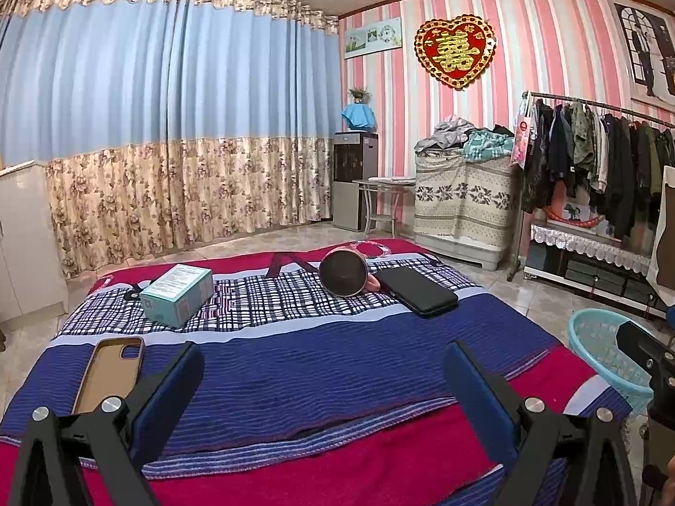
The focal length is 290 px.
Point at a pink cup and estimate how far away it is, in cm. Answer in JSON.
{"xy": [345, 272], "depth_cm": 46.5}
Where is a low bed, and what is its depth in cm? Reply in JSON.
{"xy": [303, 378], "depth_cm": 29.4}
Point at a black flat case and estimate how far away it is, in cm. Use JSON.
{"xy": [421, 291], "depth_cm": 44.6}
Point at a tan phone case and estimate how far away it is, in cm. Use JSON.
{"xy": [109, 374], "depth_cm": 25.7}
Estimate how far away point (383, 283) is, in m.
0.488
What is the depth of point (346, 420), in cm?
23.4
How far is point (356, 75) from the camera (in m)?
2.777
